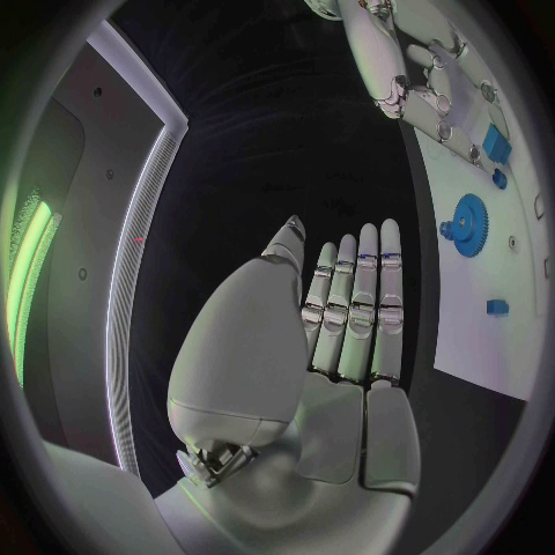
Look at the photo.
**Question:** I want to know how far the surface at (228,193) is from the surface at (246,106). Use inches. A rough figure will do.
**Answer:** 28 inches

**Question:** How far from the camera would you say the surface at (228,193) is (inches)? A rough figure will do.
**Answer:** 31 inches

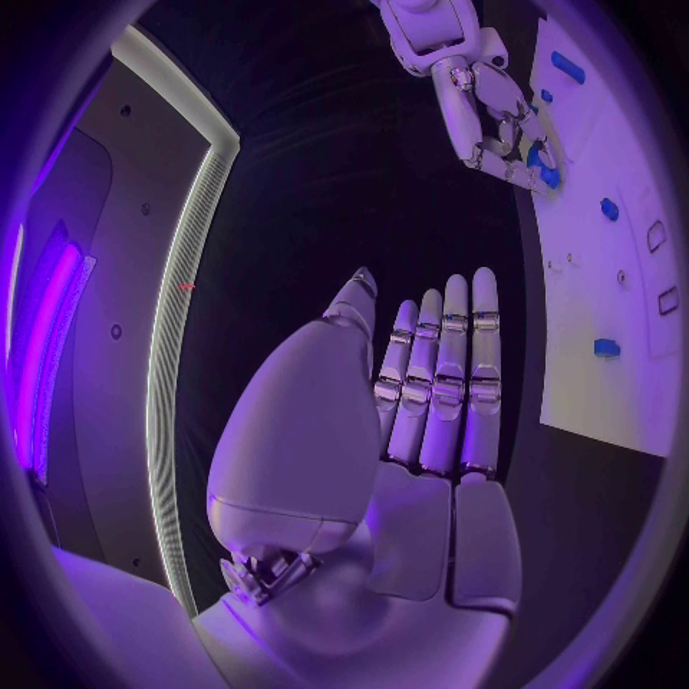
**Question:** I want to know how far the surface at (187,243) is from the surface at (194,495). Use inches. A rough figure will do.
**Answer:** 49 inches

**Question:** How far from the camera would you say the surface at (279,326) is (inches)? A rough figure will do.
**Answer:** 29 inches

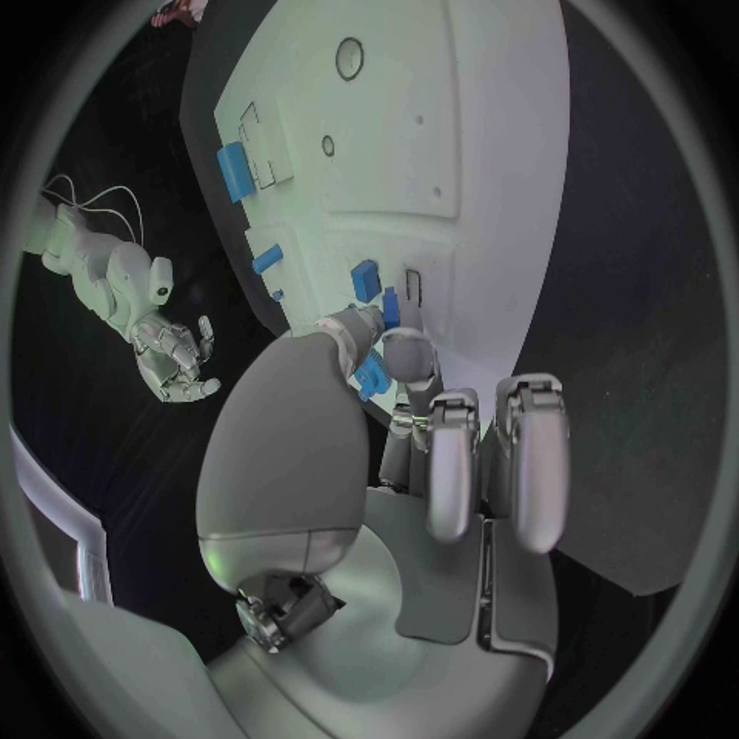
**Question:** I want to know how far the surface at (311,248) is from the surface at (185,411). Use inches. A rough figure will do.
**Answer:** 48 inches

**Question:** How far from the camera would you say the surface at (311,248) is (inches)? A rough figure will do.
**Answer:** 8 inches

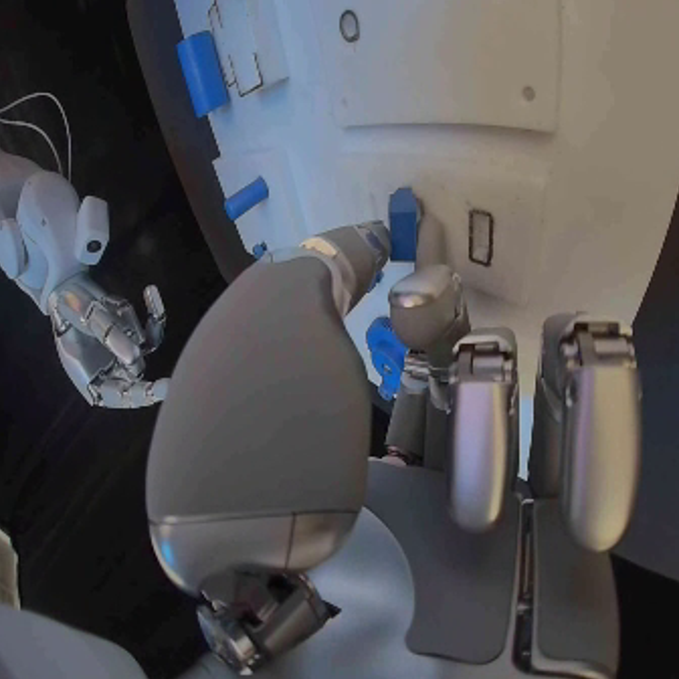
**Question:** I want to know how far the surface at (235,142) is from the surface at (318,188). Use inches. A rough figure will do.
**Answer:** 5 inches

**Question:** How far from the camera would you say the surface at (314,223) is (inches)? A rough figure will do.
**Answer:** 9 inches

